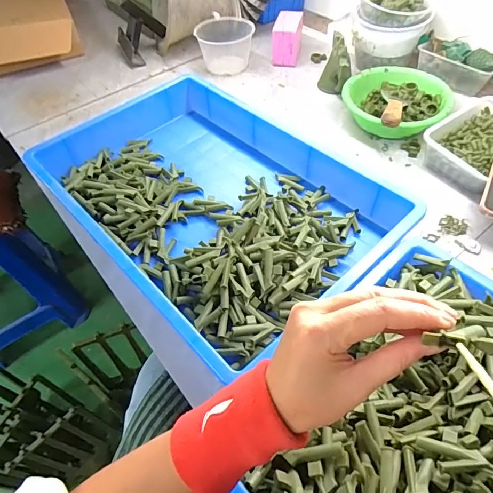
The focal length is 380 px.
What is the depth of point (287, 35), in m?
0.906
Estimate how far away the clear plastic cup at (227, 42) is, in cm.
95.7
